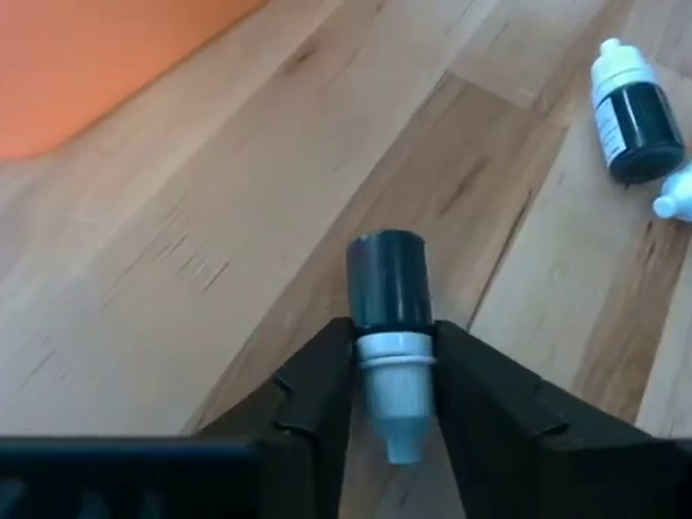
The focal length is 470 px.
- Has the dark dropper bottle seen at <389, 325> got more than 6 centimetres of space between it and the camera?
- Yep
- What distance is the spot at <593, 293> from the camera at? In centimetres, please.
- 12 centimetres
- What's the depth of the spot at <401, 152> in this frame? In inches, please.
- 5 inches
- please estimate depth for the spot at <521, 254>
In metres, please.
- 0.13 metres
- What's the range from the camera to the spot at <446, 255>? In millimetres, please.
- 124 millimetres
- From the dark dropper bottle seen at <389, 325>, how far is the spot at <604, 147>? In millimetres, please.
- 92 millimetres
